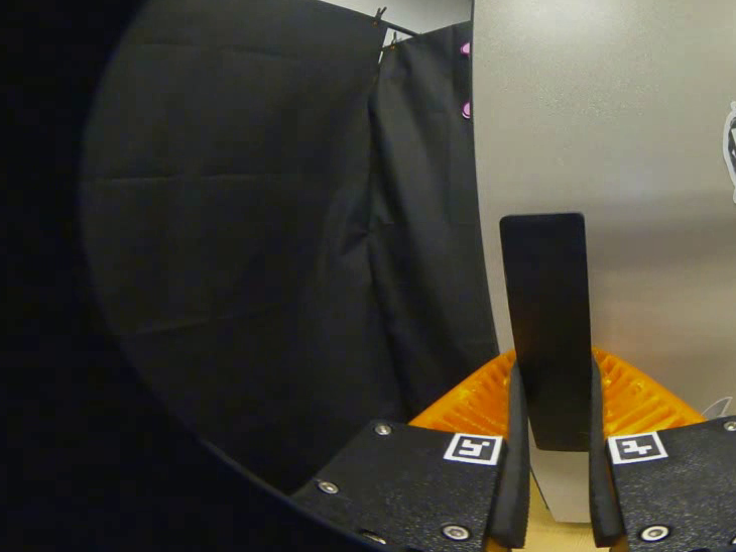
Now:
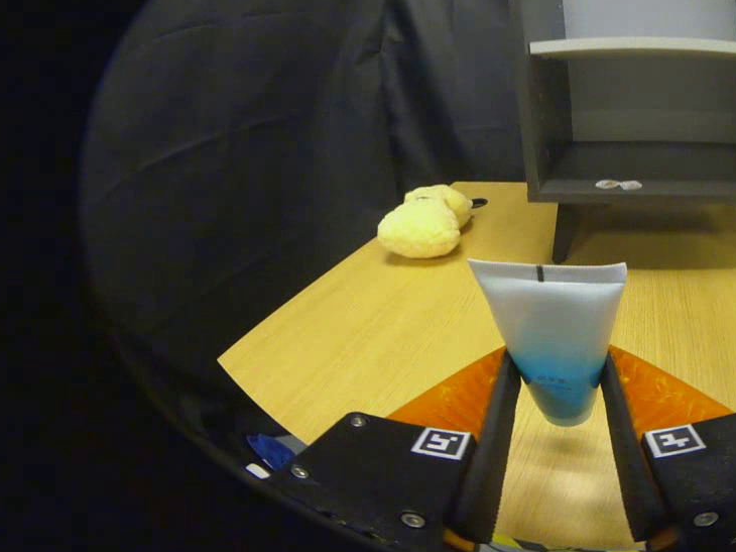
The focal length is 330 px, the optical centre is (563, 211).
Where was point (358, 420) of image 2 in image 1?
on the gripper
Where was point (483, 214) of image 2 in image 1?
hidden
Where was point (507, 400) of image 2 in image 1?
on the gripper
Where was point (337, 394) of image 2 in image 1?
out of view
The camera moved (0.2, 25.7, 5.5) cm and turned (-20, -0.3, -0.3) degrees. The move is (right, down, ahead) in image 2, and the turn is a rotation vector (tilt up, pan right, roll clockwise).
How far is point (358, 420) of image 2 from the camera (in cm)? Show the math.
In image 1: it moves with the camera, so can't triangulate
Depth by eye ~ 6.2 cm
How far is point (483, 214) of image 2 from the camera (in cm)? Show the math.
In image 1: hidden, so can't triangulate
Depth by eye ~ 63.5 cm
